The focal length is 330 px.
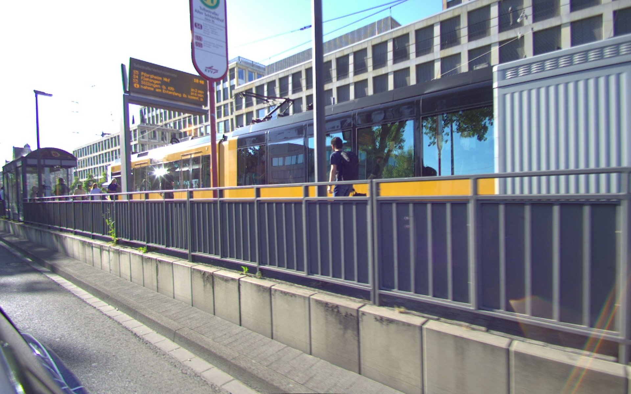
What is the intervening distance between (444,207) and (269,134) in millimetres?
8451

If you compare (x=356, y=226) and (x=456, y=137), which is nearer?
(x=356, y=226)

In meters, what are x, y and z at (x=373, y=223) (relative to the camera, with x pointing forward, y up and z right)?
(2.49, -0.20, 0.48)

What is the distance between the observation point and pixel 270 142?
10.2 metres

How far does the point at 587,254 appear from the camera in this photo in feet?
5.54

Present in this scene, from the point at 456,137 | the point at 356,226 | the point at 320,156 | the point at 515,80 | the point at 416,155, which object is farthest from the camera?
the point at 456,137

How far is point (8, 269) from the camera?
7.46m

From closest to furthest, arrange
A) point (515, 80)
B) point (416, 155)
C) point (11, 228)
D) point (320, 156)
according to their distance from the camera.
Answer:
point (515, 80) → point (320, 156) → point (416, 155) → point (11, 228)

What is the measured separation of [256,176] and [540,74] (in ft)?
30.5

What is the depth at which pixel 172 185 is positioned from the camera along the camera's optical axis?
1234cm

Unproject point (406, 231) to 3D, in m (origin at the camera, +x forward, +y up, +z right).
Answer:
(2.34, -0.25, 0.68)

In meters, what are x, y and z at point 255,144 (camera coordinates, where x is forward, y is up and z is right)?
(10.59, 1.60, -1.77)

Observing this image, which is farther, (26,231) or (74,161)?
(74,161)

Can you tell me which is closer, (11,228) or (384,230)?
(384,230)

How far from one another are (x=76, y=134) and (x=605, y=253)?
24.7 meters

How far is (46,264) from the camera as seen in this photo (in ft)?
24.3

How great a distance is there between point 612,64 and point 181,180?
14003 mm

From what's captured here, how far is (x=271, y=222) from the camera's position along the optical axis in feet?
10.9

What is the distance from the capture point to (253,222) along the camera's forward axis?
11.5ft

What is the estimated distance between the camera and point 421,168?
23.2ft

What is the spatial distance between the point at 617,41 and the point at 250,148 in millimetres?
9631

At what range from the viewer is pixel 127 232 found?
5.76 meters

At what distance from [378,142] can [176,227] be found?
7516mm
